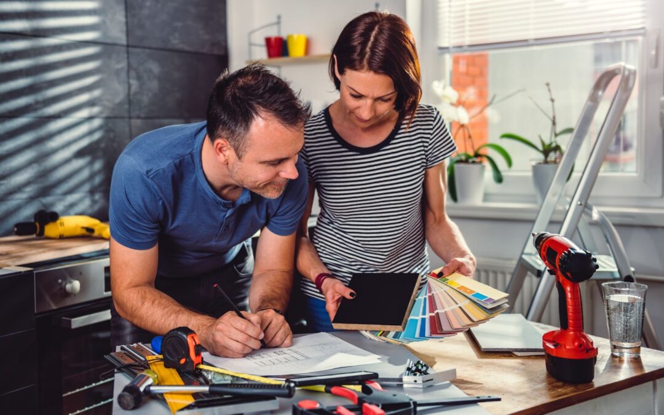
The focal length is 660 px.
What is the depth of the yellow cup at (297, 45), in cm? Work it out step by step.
Opposite edges: (297, 33), (297, 57)
Physical size ≈ 11.7 cm
Size in pixels = 57 − 33 = 24 px
Depth = focal length × physical size ÷ size in pixels = 660 × 11.7 ÷ 24 = 321.7 cm
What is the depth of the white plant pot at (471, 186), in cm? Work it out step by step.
Opposite edges: (469, 162), (469, 205)
Physical size ≈ 19.0 cm
Size in pixels = 205 − 162 = 43 px
Depth = focal length × physical size ÷ size in pixels = 660 × 19.0 ÷ 43 = 291.6 cm
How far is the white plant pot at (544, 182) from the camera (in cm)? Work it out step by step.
Opposite edges: (556, 163), (540, 203)
Physical size ≈ 17.8 cm
Size in pixels = √((556 − 540)² + (203 − 163)²) = 43 px
Depth = focal length × physical size ÷ size in pixels = 660 × 17.8 ÷ 43 = 273.2 cm
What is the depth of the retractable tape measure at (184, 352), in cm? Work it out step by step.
Opposite edges: (182, 326), (182, 372)
Physical size ≈ 8.0 cm
Size in pixels = 372 − 326 = 46 px
Depth = focal length × physical size ÷ size in pixels = 660 × 8.0 ÷ 46 = 114.8 cm
